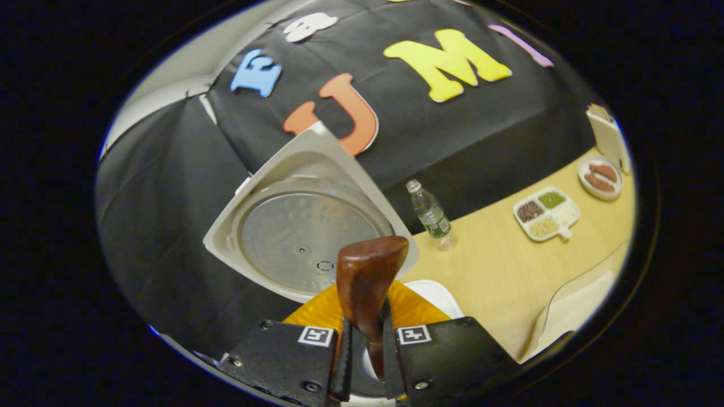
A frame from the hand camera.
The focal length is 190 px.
In the actual world, the wooden spoon at (368, 276) is how far from the surface at (481, 286)? (in mm)
352 mm.
I need to know which of the wooden spoon at (368, 276) and the surface at (356, 144) is farther from the camera.
The surface at (356, 144).
Q: distance between the surface at (427, 85) and the surface at (429, 175)? (in mm)
332 mm.
Find the real distance, not the image one, between the surface at (399, 182) and the surface at (356, 144). (in mm)
187 mm.
If you stretched a string from the surface at (314, 92) straight to the surface at (287, 103), how long would it be? (in mm)
114 mm.
If I'm looking through this camera, how far away is the surface at (399, 182)? (in mm)
549 mm.
